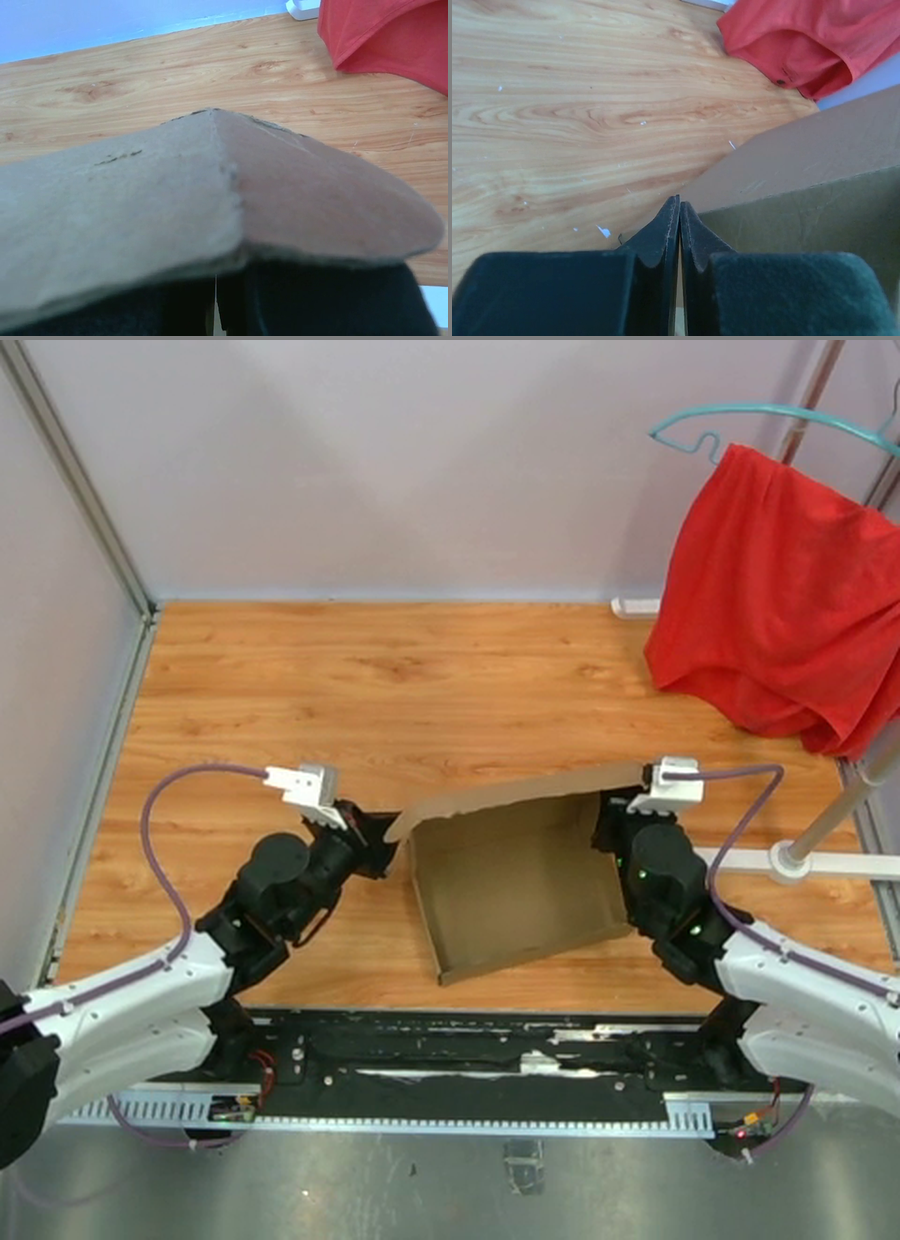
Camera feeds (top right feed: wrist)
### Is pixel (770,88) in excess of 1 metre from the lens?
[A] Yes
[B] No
[B] No

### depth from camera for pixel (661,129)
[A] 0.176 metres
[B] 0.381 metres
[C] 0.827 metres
[B] 0.381 metres

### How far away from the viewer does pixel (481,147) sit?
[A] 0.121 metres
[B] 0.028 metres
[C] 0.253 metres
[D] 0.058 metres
[C] 0.253 metres

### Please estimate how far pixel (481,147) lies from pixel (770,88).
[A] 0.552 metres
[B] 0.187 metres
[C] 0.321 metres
[A] 0.552 metres

